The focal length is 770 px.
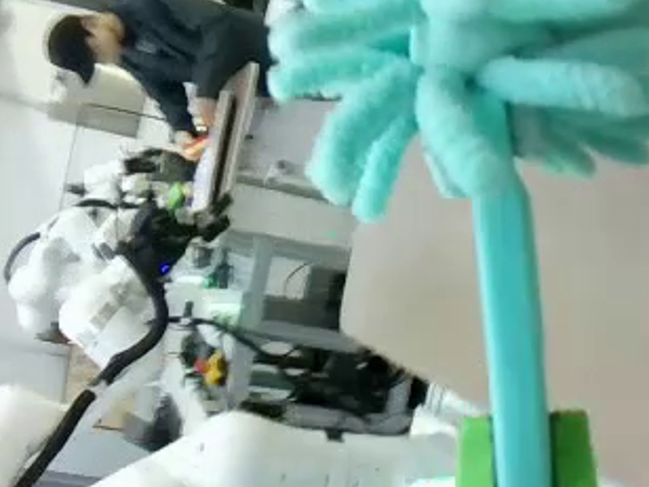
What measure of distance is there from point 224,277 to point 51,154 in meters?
3.821

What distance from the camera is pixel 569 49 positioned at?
11.0cm

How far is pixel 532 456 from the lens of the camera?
4.53 inches

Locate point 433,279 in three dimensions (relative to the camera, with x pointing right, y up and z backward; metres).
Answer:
(0.130, -0.043, -0.917)

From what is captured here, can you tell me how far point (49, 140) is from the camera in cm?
597.1

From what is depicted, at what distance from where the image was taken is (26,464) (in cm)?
96.5

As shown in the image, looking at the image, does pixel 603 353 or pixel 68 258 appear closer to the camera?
pixel 603 353

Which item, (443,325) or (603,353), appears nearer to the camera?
(603,353)

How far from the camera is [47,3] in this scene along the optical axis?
5774 mm

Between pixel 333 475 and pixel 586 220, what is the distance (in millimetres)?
497

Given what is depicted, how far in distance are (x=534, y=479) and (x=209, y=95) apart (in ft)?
8.321

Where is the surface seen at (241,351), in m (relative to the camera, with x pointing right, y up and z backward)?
(-0.269, -0.340, -2.422)

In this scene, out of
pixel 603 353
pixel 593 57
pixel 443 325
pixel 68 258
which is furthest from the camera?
pixel 68 258

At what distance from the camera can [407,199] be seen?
1030 mm

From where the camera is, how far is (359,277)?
1152 millimetres

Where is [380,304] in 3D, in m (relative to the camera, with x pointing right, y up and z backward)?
(0.076, -0.084, -1.054)

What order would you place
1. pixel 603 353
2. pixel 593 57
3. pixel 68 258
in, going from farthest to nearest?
1. pixel 68 258
2. pixel 603 353
3. pixel 593 57

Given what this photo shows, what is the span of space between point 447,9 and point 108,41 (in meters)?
2.640

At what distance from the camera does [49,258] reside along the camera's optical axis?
2115 mm

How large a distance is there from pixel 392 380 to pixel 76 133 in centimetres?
433.4

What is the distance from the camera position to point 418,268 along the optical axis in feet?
3.167

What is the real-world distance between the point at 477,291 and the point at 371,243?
0.325 metres
